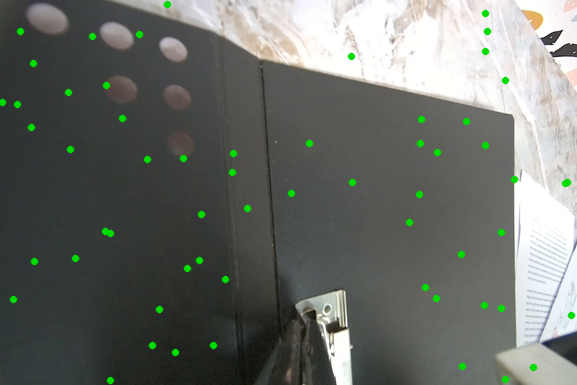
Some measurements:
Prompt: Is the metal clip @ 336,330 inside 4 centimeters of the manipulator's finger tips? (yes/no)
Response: Yes

